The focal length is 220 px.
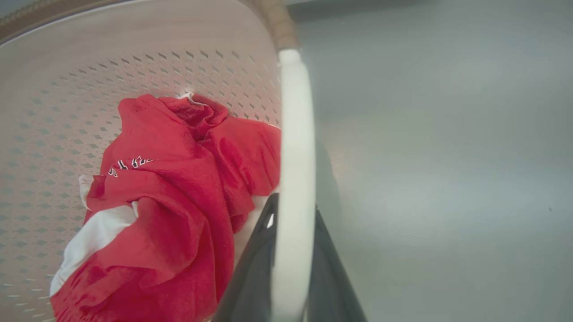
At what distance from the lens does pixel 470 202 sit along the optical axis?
170 millimetres

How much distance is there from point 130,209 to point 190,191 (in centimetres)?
3.9

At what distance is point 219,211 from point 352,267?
0.123 metres

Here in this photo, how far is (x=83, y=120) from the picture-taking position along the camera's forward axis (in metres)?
0.187

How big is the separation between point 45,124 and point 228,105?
0.151 m

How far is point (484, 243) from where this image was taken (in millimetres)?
166

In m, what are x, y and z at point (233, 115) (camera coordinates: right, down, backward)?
(-0.047, -0.055, -0.195)

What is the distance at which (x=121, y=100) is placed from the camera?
175mm

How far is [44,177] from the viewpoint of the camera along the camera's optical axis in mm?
182

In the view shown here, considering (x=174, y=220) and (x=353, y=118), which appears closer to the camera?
(x=174, y=220)

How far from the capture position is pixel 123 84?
0.593ft

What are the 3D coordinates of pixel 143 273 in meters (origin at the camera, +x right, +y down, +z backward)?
(-0.082, 0.055, -0.125)

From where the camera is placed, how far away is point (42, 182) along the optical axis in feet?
0.595

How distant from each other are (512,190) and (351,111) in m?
0.141

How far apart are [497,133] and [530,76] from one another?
5.6 cm

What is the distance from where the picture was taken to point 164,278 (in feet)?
0.415

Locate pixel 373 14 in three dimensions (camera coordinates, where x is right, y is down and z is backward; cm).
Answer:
(8.0, -15.0, -19.9)

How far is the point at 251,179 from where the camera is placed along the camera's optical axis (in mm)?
174

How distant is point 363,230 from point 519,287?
125 millimetres
